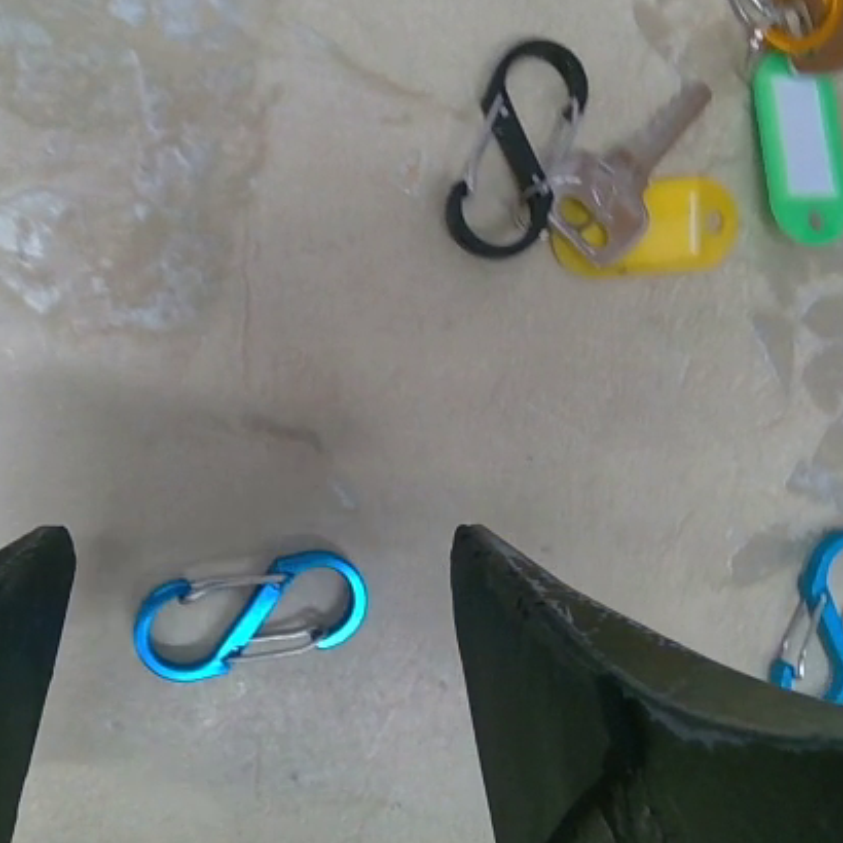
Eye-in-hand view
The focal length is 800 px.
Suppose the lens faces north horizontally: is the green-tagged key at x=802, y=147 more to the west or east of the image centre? east
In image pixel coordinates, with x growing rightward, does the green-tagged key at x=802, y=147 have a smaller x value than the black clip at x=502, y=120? no
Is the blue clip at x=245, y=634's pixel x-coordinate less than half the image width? yes
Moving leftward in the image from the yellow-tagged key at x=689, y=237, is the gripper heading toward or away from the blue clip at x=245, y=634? toward
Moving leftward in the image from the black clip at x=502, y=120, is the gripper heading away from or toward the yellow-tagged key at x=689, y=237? away from
